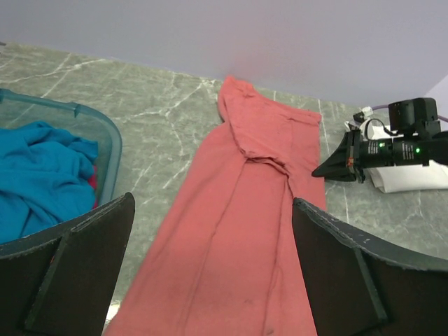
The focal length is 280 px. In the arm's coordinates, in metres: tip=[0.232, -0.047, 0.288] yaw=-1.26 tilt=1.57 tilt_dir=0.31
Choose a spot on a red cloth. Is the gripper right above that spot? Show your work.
Red cloth: pixel (220, 273)
Where the gripper would land: (150, 311)
Offset right in the image ≈ 0.094 m
Offset up in the image ≈ 0.060 m
Image right, in the arm's axes = (cos(yaw), sin(yaw)) = (cos(-1.26), sin(-1.26)) = (0.306, -0.952)
Image up, in the arm's axes = (-sin(yaw), cos(yaw)) = (0.952, 0.306)
Move = offset right × image right + offset up × image up = 0.094 × (0.306, -0.952) + 0.060 × (0.952, 0.306) = (0.086, -0.071) m
Goal = tip + move = (0.232, -0.047) + (0.086, -0.071) = (0.318, -0.118) m
Distance to move = √(0.086² + (-0.071)²) = 0.112 m
Lined up (within 0.02 m)? 0.112 ≥ 0.02, so no
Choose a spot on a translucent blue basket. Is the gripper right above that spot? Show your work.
Translucent blue basket: pixel (21, 110)
Where the gripper would land: (150, 311)
Offset right in the image ≈ -0.235 m
Offset up in the image ≈ 0.232 m
Image right, in the arm's axes = (cos(yaw), sin(yaw)) = (cos(-1.26), sin(-1.26)) = (0.306, -0.952)
Image up, in the arm's axes = (-sin(yaw), cos(yaw)) = (0.952, 0.306)
Move = offset right × image right + offset up × image up = -0.235 × (0.306, -0.952) + 0.232 × (0.952, 0.306) = (0.149, 0.295) m
Goal = tip + move = (0.232, -0.047) + (0.149, 0.295) = (0.381, 0.248) m
Distance to move = √(0.149² + 0.295²) = 0.330 m
Lined up (within 0.02 m)? 0.330 ≥ 0.02, so no
